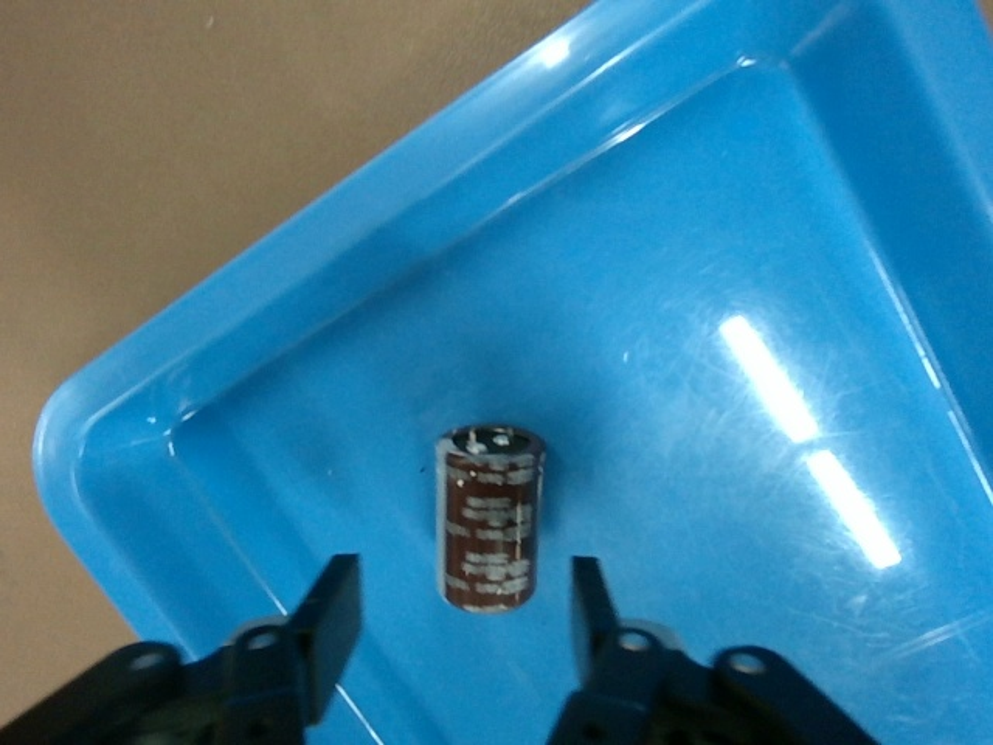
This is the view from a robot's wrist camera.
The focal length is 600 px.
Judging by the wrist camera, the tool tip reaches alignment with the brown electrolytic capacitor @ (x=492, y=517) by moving up.
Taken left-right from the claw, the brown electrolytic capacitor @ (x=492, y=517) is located 0.8 centimetres to the right.
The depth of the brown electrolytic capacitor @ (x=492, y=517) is 15.2 centimetres.
